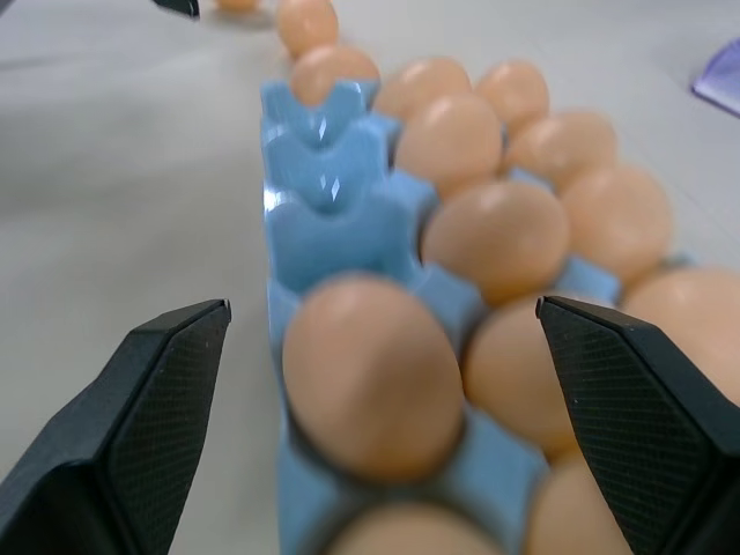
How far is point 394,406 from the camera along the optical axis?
0.10m

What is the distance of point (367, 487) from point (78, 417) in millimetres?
60

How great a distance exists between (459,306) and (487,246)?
0.76 inches

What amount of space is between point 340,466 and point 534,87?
19.6 centimetres

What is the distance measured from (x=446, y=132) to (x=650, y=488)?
0.439 feet

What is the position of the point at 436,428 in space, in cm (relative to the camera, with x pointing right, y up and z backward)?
(1.6, -3.4, -10.1)

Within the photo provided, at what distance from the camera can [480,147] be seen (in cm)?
17.0

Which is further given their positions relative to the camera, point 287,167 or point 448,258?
point 287,167

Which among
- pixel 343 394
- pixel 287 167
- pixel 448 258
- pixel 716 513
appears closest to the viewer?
pixel 716 513

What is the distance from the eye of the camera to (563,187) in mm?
177

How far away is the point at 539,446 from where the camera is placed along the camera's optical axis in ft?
0.34

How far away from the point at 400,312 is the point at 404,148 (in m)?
0.09

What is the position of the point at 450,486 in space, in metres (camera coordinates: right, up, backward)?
(0.019, -0.046, -0.101)

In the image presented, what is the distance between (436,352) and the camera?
10.6cm

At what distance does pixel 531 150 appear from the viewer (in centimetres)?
18.3

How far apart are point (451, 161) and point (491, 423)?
97 mm

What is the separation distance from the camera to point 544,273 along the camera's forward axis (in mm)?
135

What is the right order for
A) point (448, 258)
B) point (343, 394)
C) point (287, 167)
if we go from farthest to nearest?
1. point (287, 167)
2. point (448, 258)
3. point (343, 394)

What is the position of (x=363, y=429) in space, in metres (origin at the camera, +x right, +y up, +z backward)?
(0.000, -0.032, -0.096)

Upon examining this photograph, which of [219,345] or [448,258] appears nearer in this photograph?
[219,345]

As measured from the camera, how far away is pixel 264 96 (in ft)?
0.70

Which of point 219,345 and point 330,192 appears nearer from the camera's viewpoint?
point 219,345

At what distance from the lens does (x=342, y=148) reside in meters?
0.19
